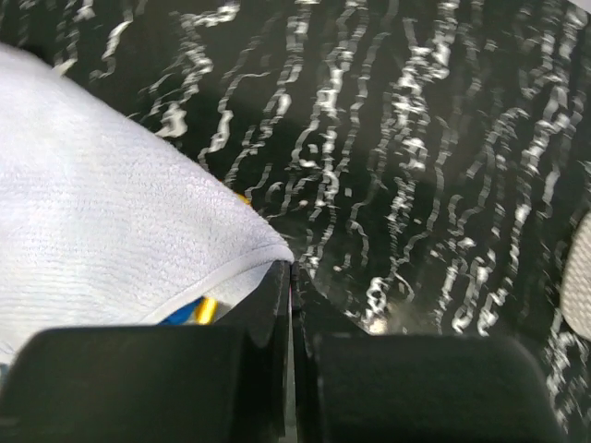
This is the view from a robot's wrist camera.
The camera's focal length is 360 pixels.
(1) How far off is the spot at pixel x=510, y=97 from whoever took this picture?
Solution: 51.5 centimetres
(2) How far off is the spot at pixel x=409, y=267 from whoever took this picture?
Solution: 46.5 centimetres
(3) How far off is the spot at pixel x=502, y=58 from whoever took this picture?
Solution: 51.5 centimetres
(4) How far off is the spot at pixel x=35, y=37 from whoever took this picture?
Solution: 37.4 centimetres
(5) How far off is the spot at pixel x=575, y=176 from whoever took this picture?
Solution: 53.7 centimetres
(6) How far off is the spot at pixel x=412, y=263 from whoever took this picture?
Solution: 46.6 centimetres
